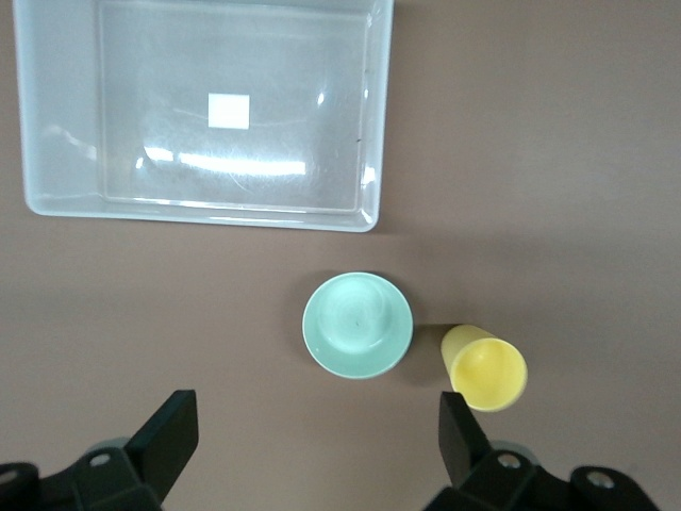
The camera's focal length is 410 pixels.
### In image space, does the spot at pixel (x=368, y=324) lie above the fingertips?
yes

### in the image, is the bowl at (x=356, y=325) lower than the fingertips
no

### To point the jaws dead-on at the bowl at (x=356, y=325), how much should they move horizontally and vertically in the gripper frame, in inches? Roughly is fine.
1 in to the right and 2 in down

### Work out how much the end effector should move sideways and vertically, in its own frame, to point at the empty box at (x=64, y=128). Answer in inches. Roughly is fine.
11 in to the left and 7 in up

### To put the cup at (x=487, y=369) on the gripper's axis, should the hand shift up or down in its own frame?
down

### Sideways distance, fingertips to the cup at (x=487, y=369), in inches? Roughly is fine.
7 in to the right

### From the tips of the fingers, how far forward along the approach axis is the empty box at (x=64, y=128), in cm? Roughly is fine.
approx. 26 cm

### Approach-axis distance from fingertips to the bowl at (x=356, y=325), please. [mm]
approx. 327 mm

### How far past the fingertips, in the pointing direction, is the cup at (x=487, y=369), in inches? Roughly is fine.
approx. 11 in

